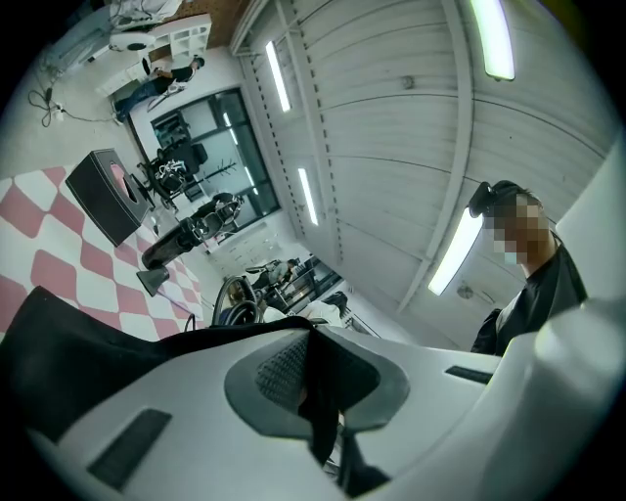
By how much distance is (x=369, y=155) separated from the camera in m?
1.723

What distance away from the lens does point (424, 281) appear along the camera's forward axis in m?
2.020

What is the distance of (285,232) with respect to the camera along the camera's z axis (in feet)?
15.205

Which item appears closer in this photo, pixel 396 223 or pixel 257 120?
pixel 396 223

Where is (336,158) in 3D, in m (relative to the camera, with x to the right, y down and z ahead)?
(0.419, -1.555, 2.168)

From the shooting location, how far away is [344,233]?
10.362 feet

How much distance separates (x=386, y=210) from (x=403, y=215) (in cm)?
26.7

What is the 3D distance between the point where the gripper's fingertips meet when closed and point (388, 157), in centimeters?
211.9

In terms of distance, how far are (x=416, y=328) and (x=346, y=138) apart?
3922mm

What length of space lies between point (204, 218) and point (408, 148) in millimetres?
1983

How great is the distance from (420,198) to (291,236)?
383.0cm

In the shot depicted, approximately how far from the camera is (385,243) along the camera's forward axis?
2368 millimetres

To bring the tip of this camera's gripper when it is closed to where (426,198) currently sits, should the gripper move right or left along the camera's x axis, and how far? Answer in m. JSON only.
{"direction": "right", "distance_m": 1.357}

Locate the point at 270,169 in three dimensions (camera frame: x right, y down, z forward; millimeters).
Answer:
(-1100, -2241, 3615)

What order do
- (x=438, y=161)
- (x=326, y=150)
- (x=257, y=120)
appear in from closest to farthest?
(x=438, y=161) < (x=326, y=150) < (x=257, y=120)

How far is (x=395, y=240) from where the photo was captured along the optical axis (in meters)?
2.163

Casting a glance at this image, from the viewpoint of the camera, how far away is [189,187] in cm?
250.2

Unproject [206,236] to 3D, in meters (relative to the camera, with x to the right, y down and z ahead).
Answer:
(-0.314, -0.050, 0.391)

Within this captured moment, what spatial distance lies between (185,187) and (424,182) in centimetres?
417.5

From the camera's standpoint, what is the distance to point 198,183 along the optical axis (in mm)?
2579

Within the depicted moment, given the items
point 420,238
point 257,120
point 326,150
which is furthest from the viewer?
point 257,120

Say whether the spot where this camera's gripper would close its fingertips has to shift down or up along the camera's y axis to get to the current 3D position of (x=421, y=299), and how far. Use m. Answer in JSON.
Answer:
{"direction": "down", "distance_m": 0.794}

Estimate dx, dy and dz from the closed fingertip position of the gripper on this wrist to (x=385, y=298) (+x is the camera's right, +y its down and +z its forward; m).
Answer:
(1.705, 1.009, 3.012)

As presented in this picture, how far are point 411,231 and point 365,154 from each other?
1255 millimetres

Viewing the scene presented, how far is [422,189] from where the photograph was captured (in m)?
1.426

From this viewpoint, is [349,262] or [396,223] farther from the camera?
[349,262]

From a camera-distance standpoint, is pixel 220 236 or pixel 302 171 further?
pixel 220 236
